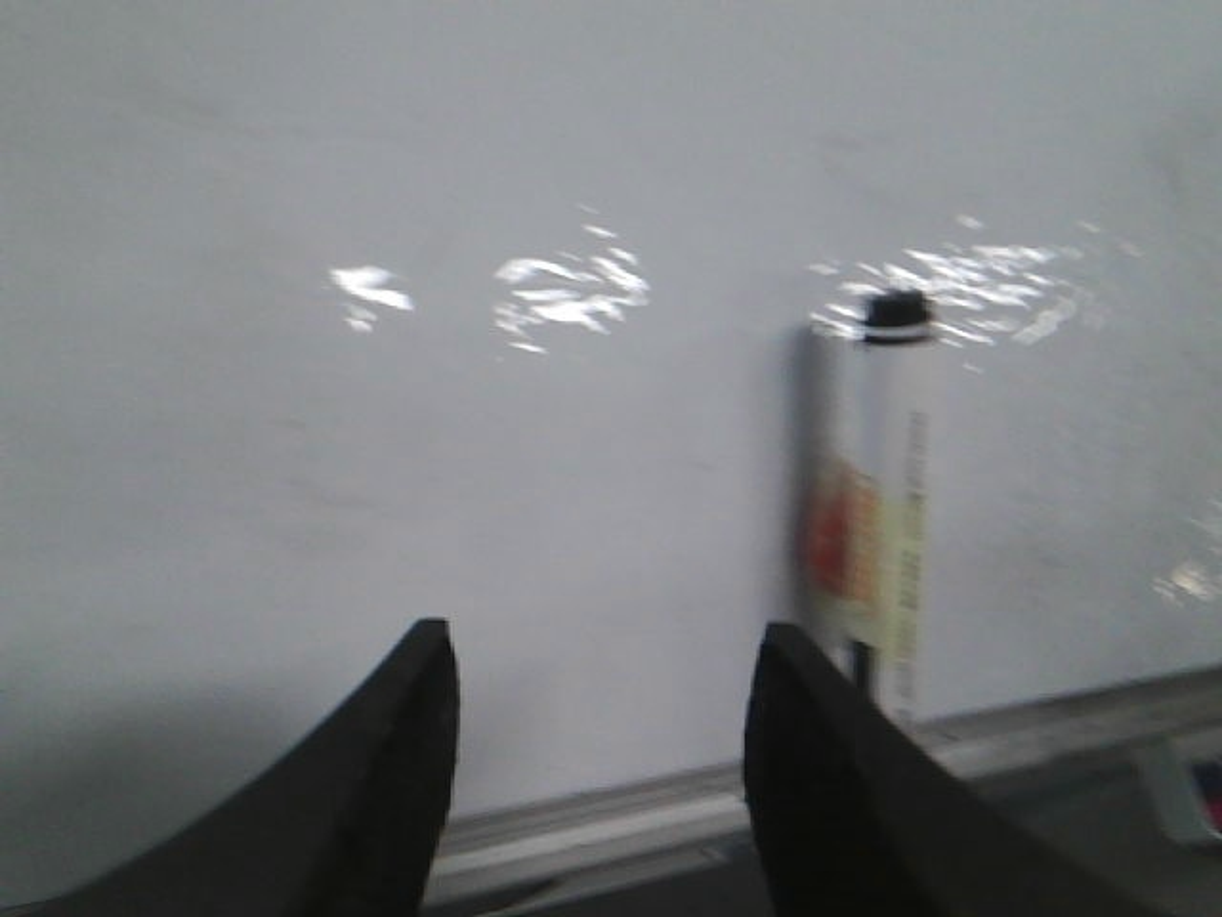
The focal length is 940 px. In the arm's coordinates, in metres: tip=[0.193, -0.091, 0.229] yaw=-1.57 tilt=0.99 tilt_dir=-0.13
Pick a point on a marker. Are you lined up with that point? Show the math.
Marker: pixel (883, 497)
Spot straight below the gripper: (470, 883)
Error right in the image ~ 0.087 m
Error up in the image ~ 0.082 m
Image right, in the arm's axes = (cos(yaw), sin(yaw)) = (cos(-1.57), sin(-1.57)) = (0.001, -1.000)
Image up, in the arm's axes = (-sin(yaw), cos(yaw)) = (1.000, 0.001)
Move = error right * image right + error up * image up = 0.087 * (0.001, -1.000) + 0.082 * (1.000, 0.001) = (0.082, -0.087) m
Target = tip + move = (0.193, -0.091) + (0.082, -0.087) = (0.275, -0.178) m
Length of the move = sqrt(0.082**2 + (-0.087)**2) = 0.120 m
Lined up (within 0.02 m)? 0.120 >= 0.02, so no
